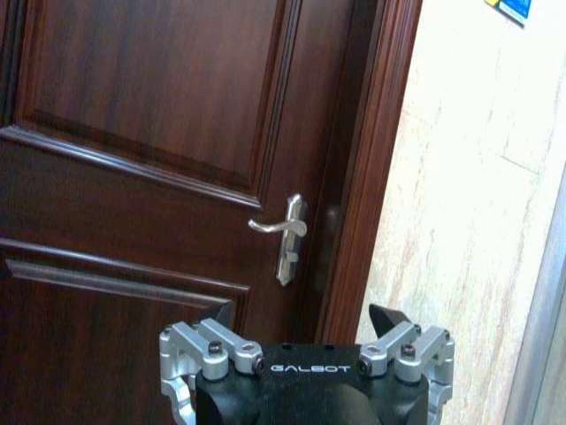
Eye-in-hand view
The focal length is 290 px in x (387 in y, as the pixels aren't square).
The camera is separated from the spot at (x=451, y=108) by 59 cm.
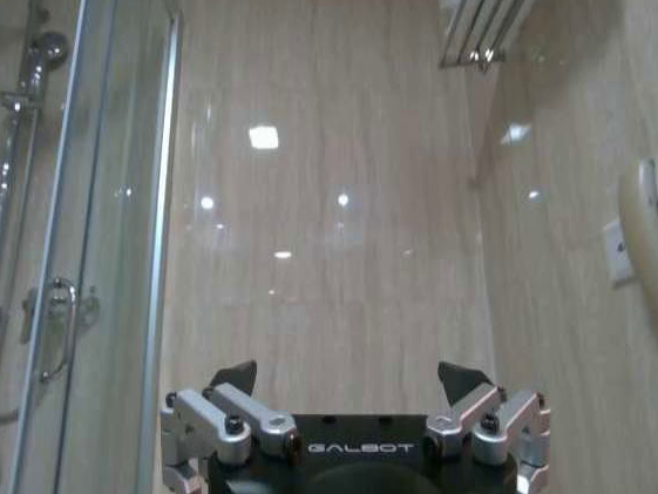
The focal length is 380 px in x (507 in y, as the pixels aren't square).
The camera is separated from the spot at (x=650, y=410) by 64 cm.
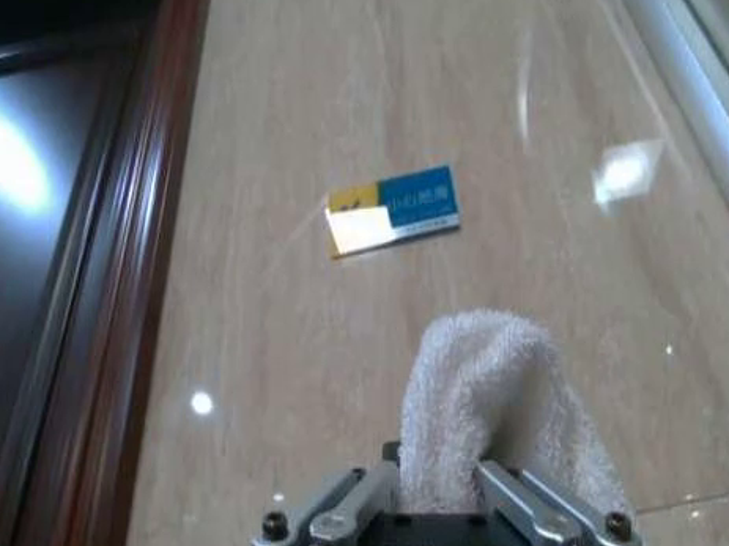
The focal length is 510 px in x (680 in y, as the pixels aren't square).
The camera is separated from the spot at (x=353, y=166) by 52 cm.
